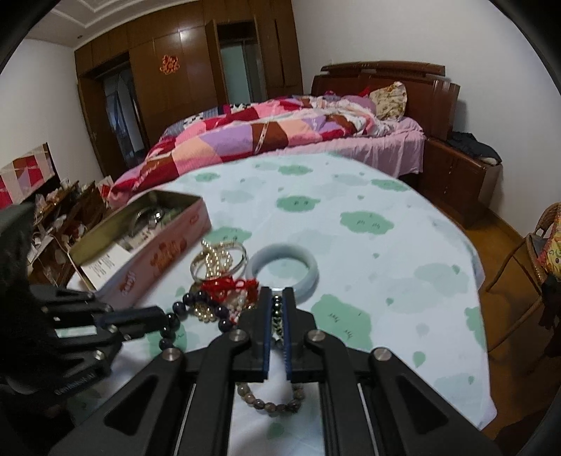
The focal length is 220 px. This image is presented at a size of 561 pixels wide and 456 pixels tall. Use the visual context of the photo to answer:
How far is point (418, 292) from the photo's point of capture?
0.167 metres

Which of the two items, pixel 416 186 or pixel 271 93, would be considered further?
pixel 271 93

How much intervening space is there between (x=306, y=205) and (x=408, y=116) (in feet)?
5.493

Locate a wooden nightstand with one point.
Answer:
(456, 171)

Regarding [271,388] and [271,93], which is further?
[271,93]

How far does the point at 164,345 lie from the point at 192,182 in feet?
1.186

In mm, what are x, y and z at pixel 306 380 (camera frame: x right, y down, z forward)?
(12, 52, 67)

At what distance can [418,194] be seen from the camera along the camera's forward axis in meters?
0.295

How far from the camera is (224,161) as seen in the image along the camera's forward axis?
0.937 m

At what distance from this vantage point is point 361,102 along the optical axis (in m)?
1.311

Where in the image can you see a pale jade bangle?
[286, 268]

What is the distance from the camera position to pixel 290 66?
2686 millimetres

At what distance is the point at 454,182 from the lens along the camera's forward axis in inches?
39.63

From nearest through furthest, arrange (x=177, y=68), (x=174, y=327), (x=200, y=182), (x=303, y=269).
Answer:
(x=174, y=327), (x=303, y=269), (x=200, y=182), (x=177, y=68)

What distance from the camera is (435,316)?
142mm

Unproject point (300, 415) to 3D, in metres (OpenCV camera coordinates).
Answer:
(0.018, 0.119, 0.108)

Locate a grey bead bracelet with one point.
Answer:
(270, 403)

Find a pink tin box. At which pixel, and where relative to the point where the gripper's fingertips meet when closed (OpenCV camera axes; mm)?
[165,252], offset (-135, -21, 113)

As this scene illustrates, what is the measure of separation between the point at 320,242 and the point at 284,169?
227 mm

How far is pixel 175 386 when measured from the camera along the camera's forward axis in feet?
0.174

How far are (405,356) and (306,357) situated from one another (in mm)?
113
